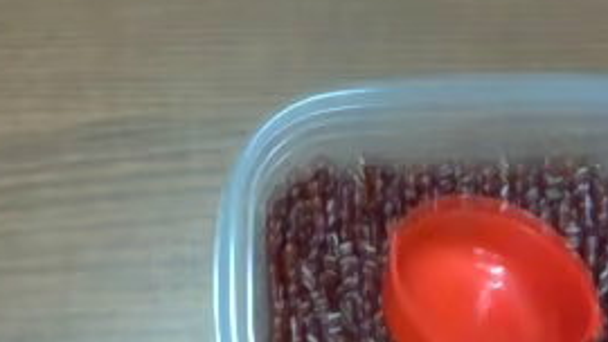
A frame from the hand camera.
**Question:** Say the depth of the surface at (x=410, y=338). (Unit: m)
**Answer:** 0.229 m

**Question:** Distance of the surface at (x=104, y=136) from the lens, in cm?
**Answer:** 31.5 cm

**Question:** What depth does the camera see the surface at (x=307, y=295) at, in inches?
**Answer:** 9.9 in

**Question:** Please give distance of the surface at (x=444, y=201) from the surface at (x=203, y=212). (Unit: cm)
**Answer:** 10.0 cm

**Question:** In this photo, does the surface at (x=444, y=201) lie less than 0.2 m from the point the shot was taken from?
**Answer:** No

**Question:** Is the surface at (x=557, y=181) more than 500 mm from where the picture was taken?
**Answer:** No

